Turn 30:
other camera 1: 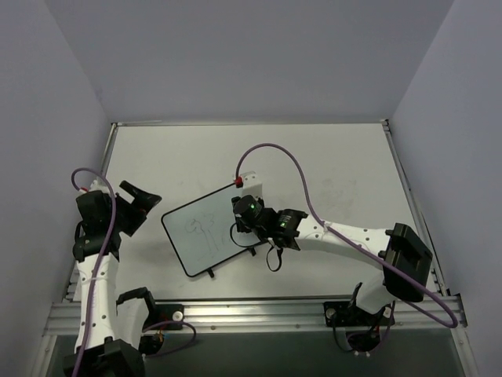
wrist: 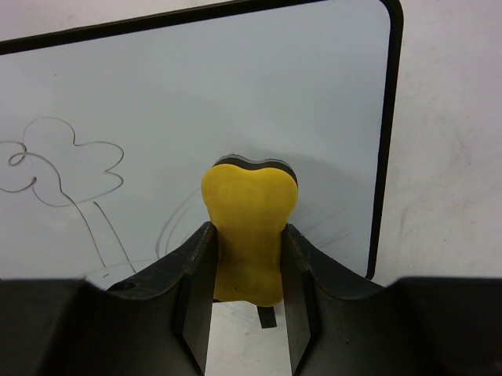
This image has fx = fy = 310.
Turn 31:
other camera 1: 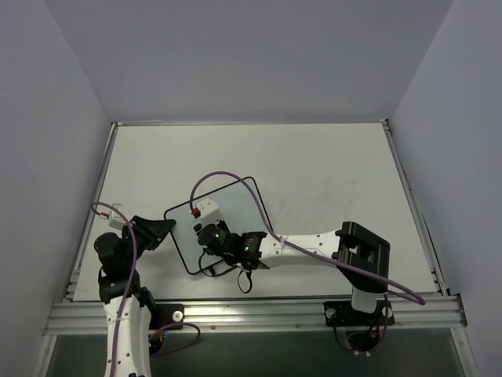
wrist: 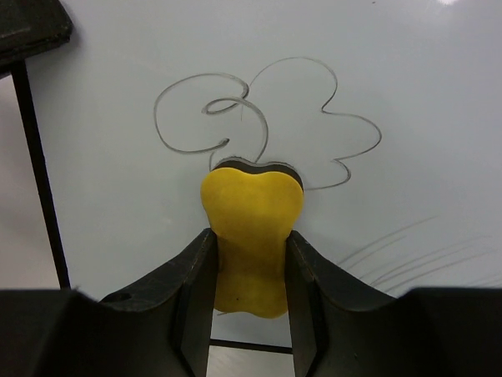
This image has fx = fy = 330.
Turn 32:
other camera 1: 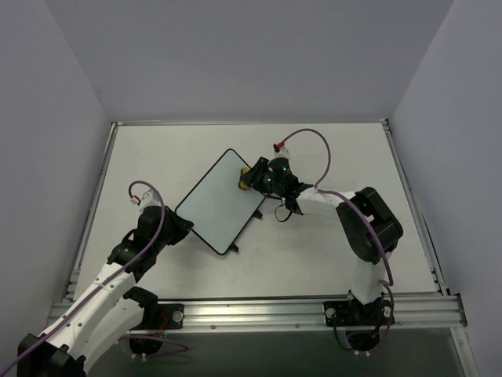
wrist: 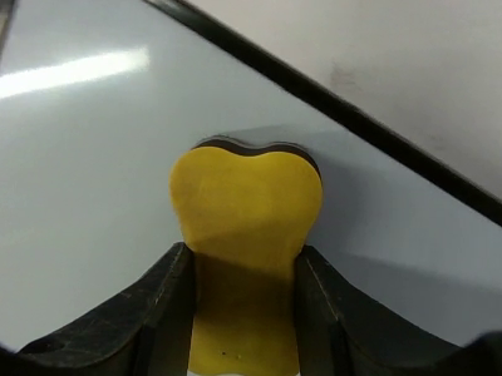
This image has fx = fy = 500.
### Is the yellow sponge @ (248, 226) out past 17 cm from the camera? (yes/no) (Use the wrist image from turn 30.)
No.

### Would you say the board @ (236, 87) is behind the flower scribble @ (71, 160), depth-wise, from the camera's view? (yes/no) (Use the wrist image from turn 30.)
No.

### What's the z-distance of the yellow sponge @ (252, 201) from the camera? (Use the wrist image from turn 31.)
It's roughly 12.3 cm from the lens.

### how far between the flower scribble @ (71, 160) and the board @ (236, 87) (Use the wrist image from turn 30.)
I get 10.6 cm.

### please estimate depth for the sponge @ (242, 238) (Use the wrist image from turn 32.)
Its depth is about 13.1 cm.

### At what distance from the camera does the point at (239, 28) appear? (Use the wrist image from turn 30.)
13.9 cm, roughly.

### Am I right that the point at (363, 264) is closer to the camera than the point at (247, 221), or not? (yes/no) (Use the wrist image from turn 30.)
No.

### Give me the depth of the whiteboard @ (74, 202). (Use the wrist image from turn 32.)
Roughly 15.8 cm from the viewpoint.

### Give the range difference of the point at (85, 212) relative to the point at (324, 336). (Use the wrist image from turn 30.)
About 13.9 cm further away.

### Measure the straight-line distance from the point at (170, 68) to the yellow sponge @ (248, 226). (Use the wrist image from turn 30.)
Roughly 8.5 cm in a straight line.

